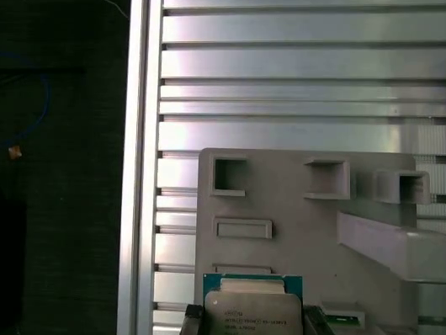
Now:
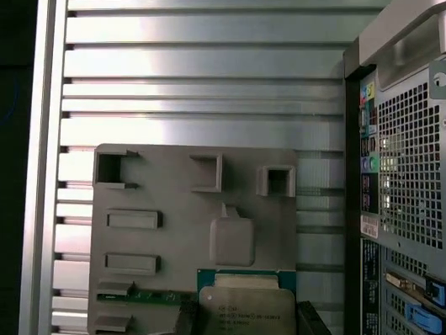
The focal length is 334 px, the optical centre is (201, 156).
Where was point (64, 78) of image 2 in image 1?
[160, 80]
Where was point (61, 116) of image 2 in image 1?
[158, 119]
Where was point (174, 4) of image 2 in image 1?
[275, 2]
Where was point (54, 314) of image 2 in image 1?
[154, 329]
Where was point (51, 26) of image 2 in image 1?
[146, 26]
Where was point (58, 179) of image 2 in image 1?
[156, 186]
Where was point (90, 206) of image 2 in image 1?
[192, 214]
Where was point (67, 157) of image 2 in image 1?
[164, 163]
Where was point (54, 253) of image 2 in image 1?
[153, 264]
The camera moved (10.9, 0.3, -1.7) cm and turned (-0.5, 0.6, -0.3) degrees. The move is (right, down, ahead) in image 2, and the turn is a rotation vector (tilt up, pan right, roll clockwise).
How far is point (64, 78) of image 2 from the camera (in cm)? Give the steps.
In image 1: (160, 80)
Lens distortion: small
Without the rotation = (160, 80) rotated by (0.5, -0.6, 0.3) degrees = (157, 77)
Parallax in x = 157 − 64 = 93 px
Pixels from centre = 157 − 201 = -44 px
Depth = (focal length × move right − pixels from centre × move ahead) ÷ parallax = (334 × 10.9 − (-44) × (-1.7)) ÷ 93 = (3640.6 − 74.8) ÷ 93 = 3565.8 ÷ 93 = 38.3 cm
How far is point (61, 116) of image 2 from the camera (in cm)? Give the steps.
In image 1: (158, 119)
Lens distortion: small
Without the rotation = (158, 119) rotated by (0.5, -0.6, 0.3) degrees = (155, 116)
Parallax in x = 155 − 61 = 94 px
Pixels from centre = 155 − 201 = -46 px
Depth = (focal length × move right − pixels from centre × move ahead) ÷ parallax = (334 × 10.9 − (-46) × (-1.7)) ÷ 94 = (3640.6 − 78.2) ÷ 94 = 3562.4 ÷ 94 = 37.9 cm
